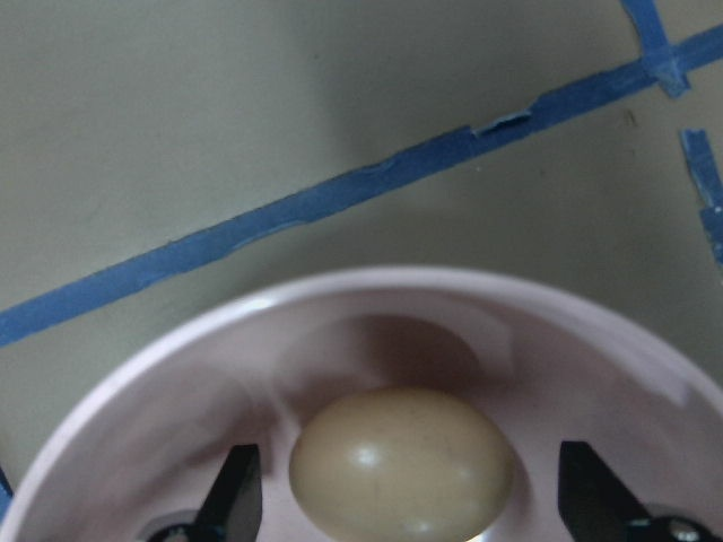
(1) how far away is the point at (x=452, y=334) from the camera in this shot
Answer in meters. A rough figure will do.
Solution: 0.15
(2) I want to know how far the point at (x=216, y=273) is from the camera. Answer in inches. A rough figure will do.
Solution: 6
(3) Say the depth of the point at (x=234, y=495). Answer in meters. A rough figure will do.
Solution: 0.12
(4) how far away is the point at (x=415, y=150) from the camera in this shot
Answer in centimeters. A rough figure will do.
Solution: 16
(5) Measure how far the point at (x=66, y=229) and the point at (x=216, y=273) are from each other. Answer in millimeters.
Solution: 46
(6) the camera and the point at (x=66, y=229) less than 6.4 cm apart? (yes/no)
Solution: No
